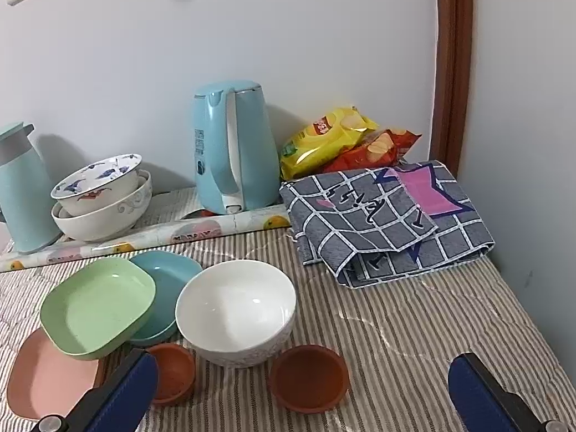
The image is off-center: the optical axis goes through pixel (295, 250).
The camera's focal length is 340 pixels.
Suppose the camera sits at the origin with axes x forward, y left, z up. Where, in cm, is the kettle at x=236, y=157?
(47.4, 9.8, 14.4)
